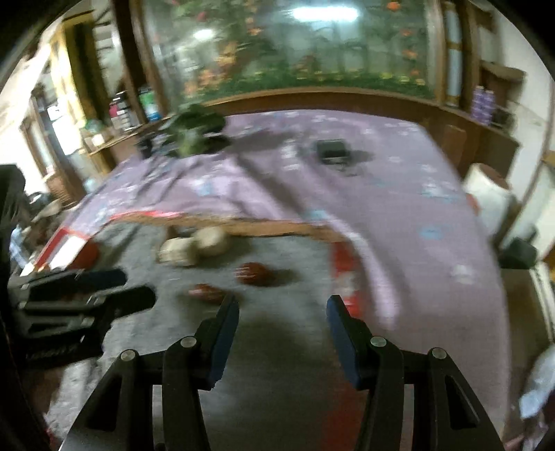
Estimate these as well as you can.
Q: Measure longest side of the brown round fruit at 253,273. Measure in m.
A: I make the brown round fruit at 253,273 about 0.031 meters.
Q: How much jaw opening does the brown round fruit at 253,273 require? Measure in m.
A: Maybe 0.019 meters.
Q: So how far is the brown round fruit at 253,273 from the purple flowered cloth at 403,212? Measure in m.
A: That's roughly 0.177 meters.
